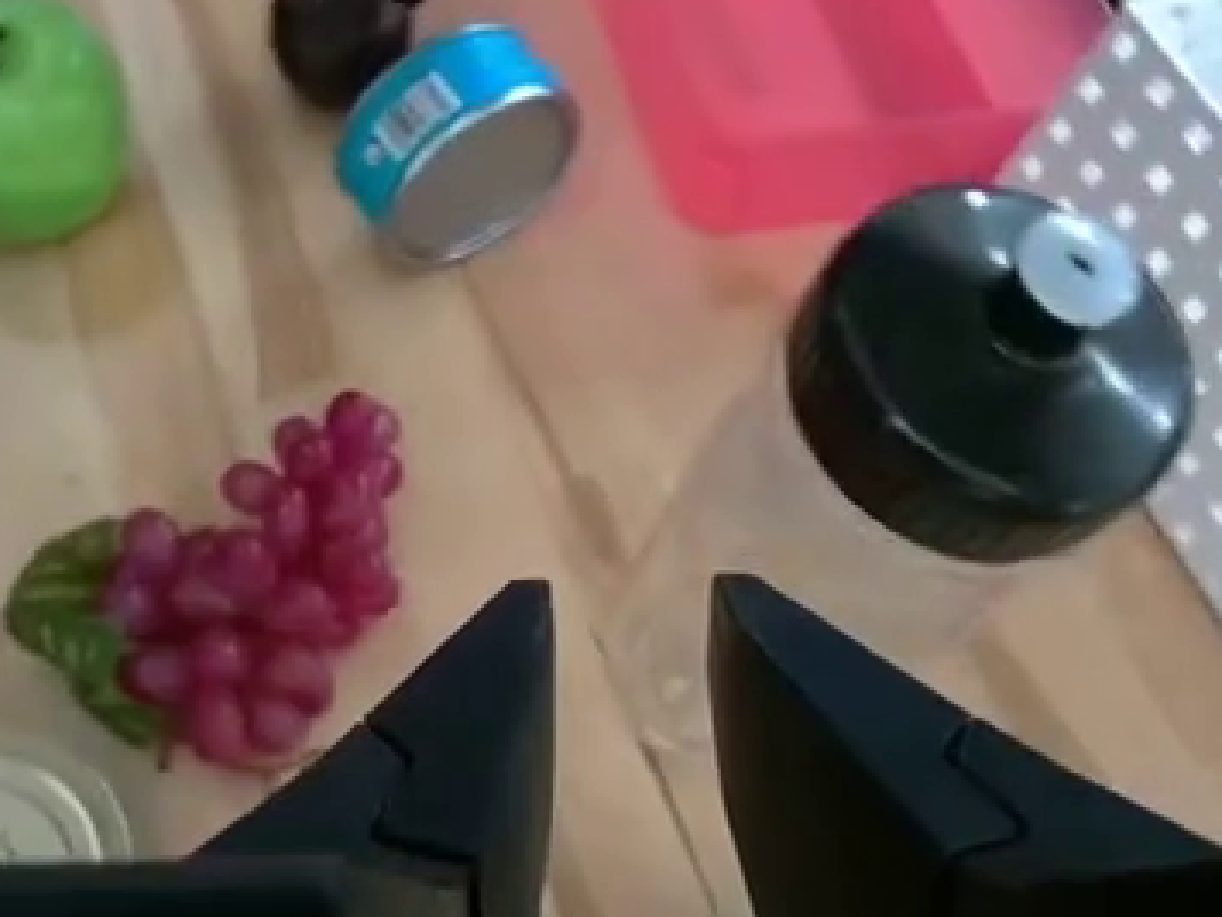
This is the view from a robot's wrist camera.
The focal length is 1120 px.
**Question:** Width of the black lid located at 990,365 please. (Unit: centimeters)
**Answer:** Looks like 6.4 cm.

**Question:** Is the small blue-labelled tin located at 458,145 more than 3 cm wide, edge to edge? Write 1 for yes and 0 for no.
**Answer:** 1

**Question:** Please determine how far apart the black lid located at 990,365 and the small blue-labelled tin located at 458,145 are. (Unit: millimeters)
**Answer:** It comes to 226 mm.

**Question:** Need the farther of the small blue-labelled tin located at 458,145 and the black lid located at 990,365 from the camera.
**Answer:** It would be the small blue-labelled tin.

